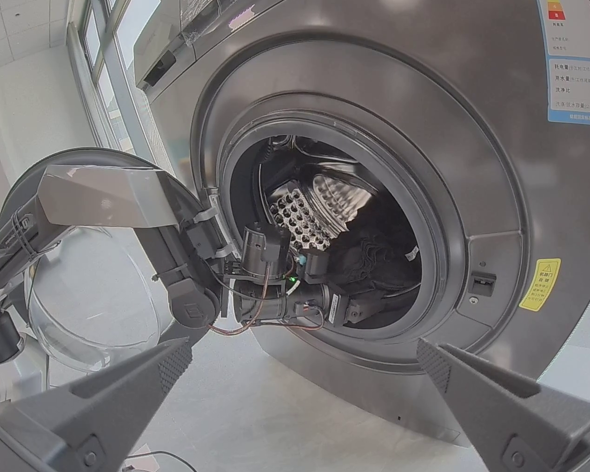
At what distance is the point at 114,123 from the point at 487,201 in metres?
3.468

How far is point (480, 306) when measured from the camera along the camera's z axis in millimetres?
187

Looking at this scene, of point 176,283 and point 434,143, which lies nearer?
point 434,143

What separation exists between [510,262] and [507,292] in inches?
1.26

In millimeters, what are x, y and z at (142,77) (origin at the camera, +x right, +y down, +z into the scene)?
(-250, -254, 305)

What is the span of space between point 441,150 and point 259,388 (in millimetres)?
700

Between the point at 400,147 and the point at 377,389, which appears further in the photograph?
the point at 377,389

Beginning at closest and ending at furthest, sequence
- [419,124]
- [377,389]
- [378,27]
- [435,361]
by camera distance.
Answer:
[435,361]
[378,27]
[419,124]
[377,389]

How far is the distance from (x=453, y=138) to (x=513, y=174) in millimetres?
46

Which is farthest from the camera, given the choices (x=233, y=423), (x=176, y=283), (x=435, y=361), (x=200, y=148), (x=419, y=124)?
(x=233, y=423)

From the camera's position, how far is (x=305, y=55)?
16.3 centimetres

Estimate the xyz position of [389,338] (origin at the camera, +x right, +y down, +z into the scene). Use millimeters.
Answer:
(125, 138, 296)

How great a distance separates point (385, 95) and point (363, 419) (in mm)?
627

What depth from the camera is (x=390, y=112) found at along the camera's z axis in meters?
0.154

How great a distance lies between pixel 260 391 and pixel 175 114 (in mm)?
681

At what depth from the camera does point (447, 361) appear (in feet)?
0.239

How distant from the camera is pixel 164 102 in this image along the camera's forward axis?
0.321 m

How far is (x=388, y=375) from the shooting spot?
0.342 meters

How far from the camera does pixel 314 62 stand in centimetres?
16.4

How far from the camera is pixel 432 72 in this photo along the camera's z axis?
117 mm

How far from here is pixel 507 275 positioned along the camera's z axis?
0.506 ft

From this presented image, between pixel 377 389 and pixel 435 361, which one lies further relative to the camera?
pixel 377 389

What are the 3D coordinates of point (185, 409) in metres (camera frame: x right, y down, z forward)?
(-0.315, 0.507, 0.582)
